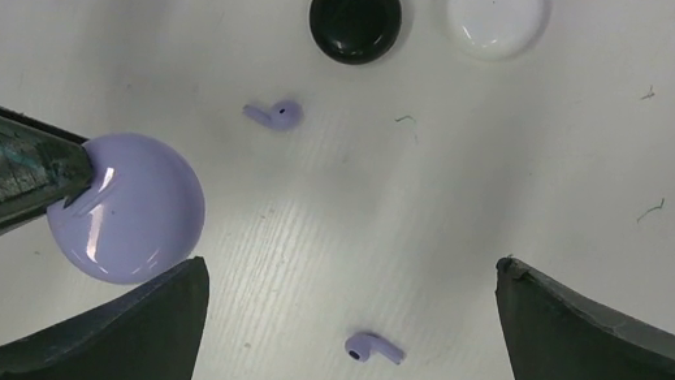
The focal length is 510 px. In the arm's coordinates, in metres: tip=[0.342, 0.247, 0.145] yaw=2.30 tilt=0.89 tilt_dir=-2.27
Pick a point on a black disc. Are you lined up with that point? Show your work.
Black disc: at (355, 7)
Spot straight below the gripper: (394, 240)
Gap right in the image ≈ -0.017 m
Gap up in the image ≈ 0.122 m
Image right, in the arm's axes = (cos(yaw), sin(yaw)) = (cos(2.30), sin(2.30)) = (-0.666, 0.746)
Image up, in the arm's axes = (-sin(yaw), cos(yaw)) = (-0.746, -0.666)
Move = gap right × image right + gap up × image up = -0.017 × (-0.666, 0.746) + 0.122 × (-0.746, -0.666) = (-0.080, -0.094) m
Goal = tip + move = (0.342, 0.247) + (-0.080, -0.094) = (0.262, 0.153) m
Distance to move = √((-0.080)² + (-0.094)²) = 0.123 m
Lined up (within 0.02 m)? 0.123 ≥ 0.02, so no
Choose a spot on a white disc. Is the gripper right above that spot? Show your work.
White disc: at (497, 1)
Spot straight below the gripper: (394, 240)
Gap right in the image ≈ 0.053 m
Gap up in the image ≈ 0.119 m
Image right, in the arm's axes = (cos(yaw), sin(yaw)) = (cos(2.30), sin(2.30)) = (-0.666, 0.746)
Image up, in the arm's axes = (-sin(yaw), cos(yaw)) = (-0.746, -0.666)
Move = gap right × image right + gap up × image up = 0.053 × (-0.666, 0.746) + 0.119 × (-0.746, -0.666) = (-0.124, -0.040) m
Goal = tip + move = (0.342, 0.247) + (-0.124, -0.040) = (0.218, 0.207) m
Distance to move = √((-0.124)² + (-0.040)²) = 0.130 m
Lined up (within 0.02 m)? 0.130 ≥ 0.02, so no
